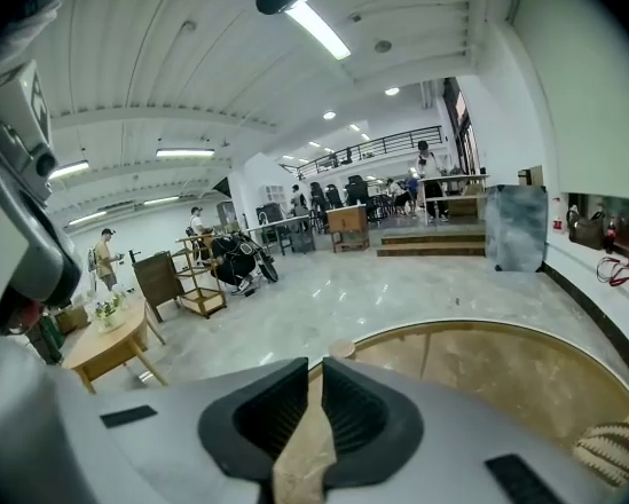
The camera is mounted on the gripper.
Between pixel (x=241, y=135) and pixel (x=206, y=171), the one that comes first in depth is pixel (x=241, y=135).
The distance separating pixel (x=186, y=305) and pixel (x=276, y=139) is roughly 3.90 m.
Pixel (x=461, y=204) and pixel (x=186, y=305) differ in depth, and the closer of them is pixel (x=186, y=305).
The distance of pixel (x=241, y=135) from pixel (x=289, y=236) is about 2.49 m.
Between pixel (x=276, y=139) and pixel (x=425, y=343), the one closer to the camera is pixel (x=425, y=343).
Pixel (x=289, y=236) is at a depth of 4.01 m.
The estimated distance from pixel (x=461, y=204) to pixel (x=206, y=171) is 6.36 m.
